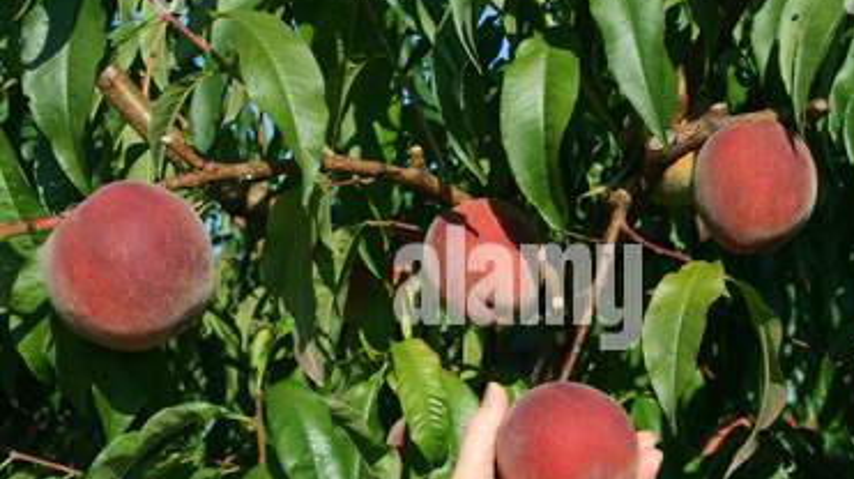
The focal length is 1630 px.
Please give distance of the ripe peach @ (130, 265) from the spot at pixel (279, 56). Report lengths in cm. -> 13.1 cm
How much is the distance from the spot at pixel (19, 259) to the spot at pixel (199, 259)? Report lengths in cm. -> 9.4 cm
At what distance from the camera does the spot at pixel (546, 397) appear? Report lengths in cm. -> 75.7 cm
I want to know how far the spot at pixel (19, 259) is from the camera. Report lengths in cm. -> 82.9 cm
